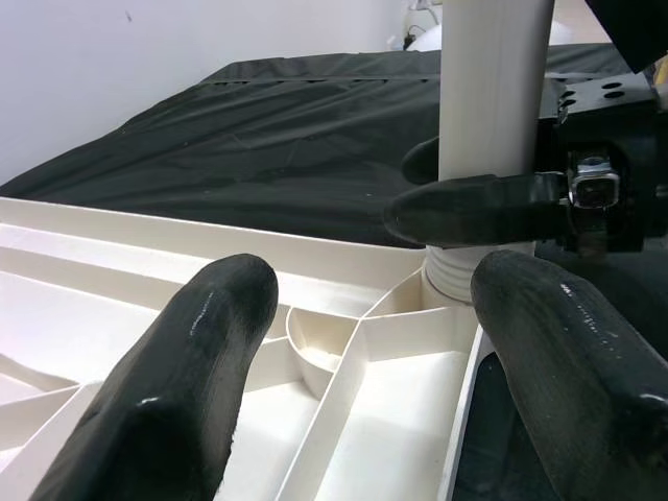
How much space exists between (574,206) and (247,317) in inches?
4.16

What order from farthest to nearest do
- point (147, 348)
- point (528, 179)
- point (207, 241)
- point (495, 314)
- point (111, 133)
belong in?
1. point (111, 133)
2. point (207, 241)
3. point (528, 179)
4. point (495, 314)
5. point (147, 348)

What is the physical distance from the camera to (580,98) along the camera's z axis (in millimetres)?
149

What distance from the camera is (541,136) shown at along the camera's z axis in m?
0.154

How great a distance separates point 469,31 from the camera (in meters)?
0.131

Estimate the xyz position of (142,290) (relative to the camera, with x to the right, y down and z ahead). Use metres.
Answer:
(-0.124, 0.028, 0.265)

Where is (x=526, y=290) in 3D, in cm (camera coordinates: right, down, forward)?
(3.4, 0.8, 7.6)

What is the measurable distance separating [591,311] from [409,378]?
128 millimetres

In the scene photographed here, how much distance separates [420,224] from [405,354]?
0.070 m

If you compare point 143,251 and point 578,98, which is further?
point 143,251

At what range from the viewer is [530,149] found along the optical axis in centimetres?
14.7

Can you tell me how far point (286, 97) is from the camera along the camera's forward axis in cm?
54.7

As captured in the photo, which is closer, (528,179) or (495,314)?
(495,314)

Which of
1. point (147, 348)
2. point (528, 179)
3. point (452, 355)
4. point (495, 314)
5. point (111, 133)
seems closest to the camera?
point (147, 348)

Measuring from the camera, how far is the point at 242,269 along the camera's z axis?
0.302ft

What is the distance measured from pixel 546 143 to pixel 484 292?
8.7 cm

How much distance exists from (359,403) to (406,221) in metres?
0.080

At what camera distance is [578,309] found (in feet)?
0.219

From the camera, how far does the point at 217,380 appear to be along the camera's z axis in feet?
0.216

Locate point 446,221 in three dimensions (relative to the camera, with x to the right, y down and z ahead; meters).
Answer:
(0.035, -0.008, 0.140)

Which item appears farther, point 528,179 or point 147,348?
point 528,179

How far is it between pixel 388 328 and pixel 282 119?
1.214ft

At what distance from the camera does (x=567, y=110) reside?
0.476 feet
